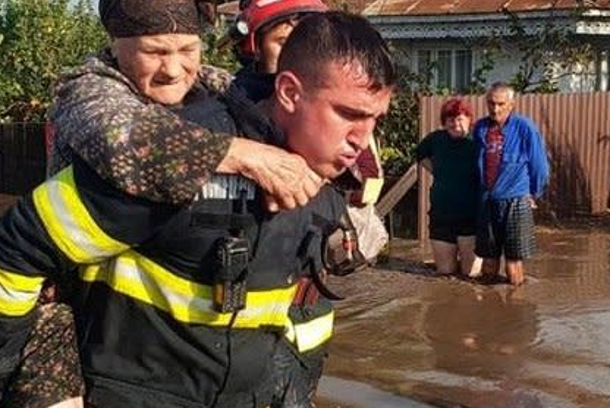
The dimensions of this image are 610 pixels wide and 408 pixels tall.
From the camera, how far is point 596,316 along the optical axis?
9931mm

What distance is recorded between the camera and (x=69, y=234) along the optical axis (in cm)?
259

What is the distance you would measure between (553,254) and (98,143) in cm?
1114

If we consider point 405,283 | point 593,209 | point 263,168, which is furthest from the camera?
point 593,209

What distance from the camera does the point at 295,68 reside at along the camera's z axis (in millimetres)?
2697

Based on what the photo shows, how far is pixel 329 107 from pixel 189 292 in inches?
18.8

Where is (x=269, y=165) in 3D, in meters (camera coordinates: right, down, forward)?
(-0.07, -0.08, 2.61)

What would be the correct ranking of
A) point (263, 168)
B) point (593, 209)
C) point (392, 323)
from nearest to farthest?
point (263, 168), point (392, 323), point (593, 209)

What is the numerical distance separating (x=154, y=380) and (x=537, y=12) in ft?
57.1

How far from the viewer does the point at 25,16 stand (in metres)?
22.3

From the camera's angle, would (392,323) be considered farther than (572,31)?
No

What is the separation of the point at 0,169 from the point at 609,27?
32.8 ft

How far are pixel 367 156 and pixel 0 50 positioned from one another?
65.5ft

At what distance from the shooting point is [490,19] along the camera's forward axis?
66.0 feet

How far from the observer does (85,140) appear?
260 centimetres

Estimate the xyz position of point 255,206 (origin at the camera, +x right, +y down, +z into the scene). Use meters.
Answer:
(-0.10, 0.00, 2.70)

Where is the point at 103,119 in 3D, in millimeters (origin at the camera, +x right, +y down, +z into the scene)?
(-407, -170, 2619)

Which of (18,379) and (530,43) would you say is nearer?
(18,379)

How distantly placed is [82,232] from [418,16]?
18956 millimetres

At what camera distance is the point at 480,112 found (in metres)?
14.7

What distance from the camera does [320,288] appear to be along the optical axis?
3.26 metres

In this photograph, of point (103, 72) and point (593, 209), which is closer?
point (103, 72)

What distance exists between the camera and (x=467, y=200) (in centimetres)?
1117
